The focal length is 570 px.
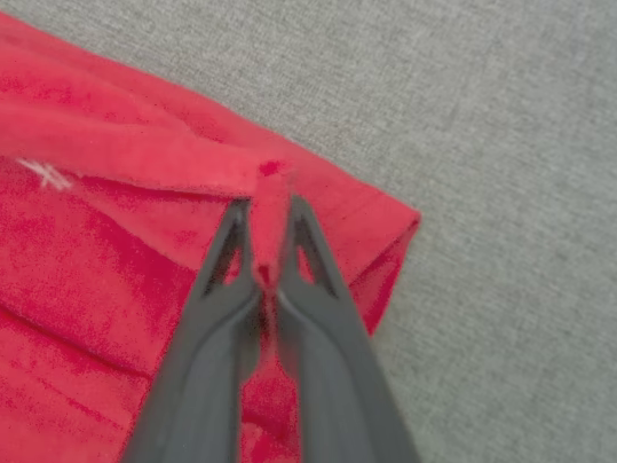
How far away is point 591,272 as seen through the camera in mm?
174

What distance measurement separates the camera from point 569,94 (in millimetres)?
187

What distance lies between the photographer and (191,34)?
0.597 ft

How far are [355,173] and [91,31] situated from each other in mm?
101

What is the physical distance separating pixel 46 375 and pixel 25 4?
12.5 cm

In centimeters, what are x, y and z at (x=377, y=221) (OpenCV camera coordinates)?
(2.0, -0.3, 16.8)

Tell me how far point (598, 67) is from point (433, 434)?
0.13 m

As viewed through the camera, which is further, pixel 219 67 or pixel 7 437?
pixel 219 67

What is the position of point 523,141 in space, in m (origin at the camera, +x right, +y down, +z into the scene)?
(0.068, -0.029, 0.182)

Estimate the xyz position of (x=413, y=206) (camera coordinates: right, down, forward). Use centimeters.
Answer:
(3.2, -0.8, 17.4)

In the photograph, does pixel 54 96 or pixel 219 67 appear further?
pixel 219 67

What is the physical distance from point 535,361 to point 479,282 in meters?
0.03

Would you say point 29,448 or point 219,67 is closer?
point 29,448

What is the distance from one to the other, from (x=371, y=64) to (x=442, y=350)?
9.2 centimetres

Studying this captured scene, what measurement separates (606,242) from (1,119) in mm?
180

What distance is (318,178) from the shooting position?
0.559 ft

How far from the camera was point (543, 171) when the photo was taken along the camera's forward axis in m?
0.18

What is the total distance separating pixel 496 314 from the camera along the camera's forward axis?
170 millimetres

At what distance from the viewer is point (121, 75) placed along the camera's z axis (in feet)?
0.57

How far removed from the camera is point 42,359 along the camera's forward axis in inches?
6.21

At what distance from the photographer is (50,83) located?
0.15 m
